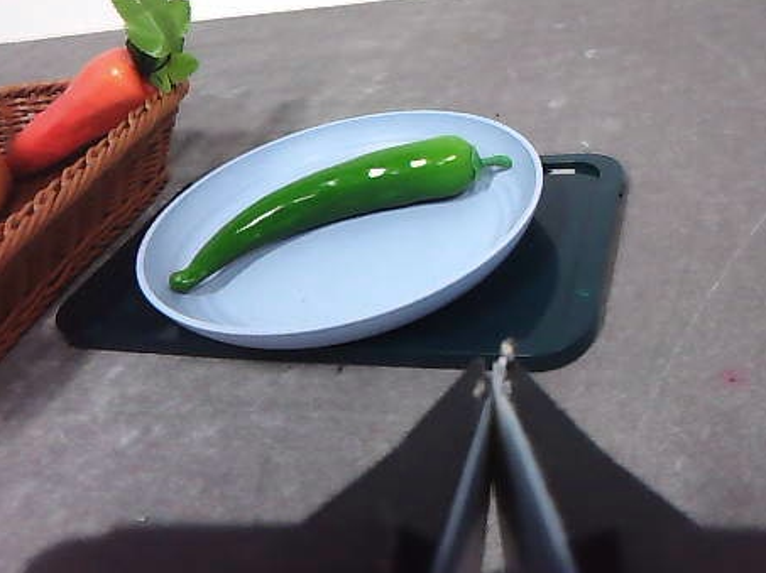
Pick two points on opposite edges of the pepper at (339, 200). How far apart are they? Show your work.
Real size ~ 14.4 cm
Edge pixels: (200, 249), (476, 152)
Size in pixels = sqrt((476 - 200)**2 + (249 - 152)**2) = 293 px
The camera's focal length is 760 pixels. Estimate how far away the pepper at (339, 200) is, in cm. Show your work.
Depth = focal length * real size / size in pixels = 760 * 14.4 / 293 = 37.4 cm
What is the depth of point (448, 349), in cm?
31.4
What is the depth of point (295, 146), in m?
0.446
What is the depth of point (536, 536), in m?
0.089
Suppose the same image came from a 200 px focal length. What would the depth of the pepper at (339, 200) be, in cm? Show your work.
Depth = focal length * real size / size in pixels = 200 * 14.4 / 293 = 9.8 cm
